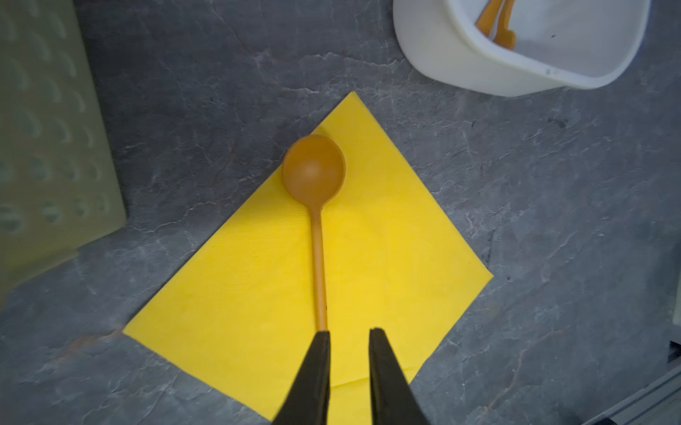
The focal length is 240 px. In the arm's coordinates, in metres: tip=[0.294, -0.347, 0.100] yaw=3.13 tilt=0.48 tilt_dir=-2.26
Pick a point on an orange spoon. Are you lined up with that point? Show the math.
Orange spoon: at (318, 236)
Spot straight below the gripper: (306, 274)
Offset right in the picture ≈ 0.009 m
Offset up in the picture ≈ 0.027 m
Picture right, in the arm's axes = (cos(yaw), sin(yaw)) = (cos(3.13), sin(3.13)) = (-1.000, 0.012)
Picture up, in the arm's axes = (-sin(yaw), cos(yaw)) = (-0.012, -1.000)
Move = offset right × picture right + offset up × picture up = 0.009 × (-1.000, 0.012) + 0.027 × (-0.012, -1.000) = (-0.009, -0.027) m
Goal = tip + move = (0.294, -0.347) + (-0.009, -0.027) = (0.285, -0.374) m
Length of the move = √((-0.009)² + (-0.027)²) = 0.028 m
Lined up (within 0.02 m)? 0.028 ≥ 0.02, so no
